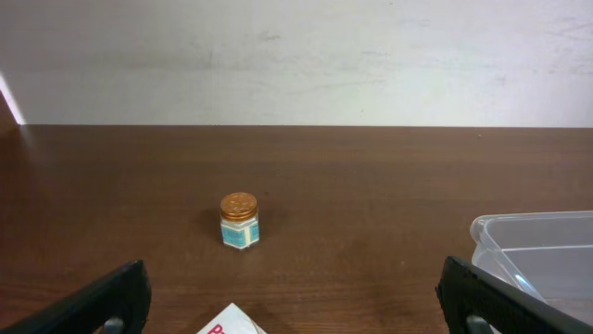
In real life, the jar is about 60 mm long.
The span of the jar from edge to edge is 38 mm.
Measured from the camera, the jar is 306 mm away.
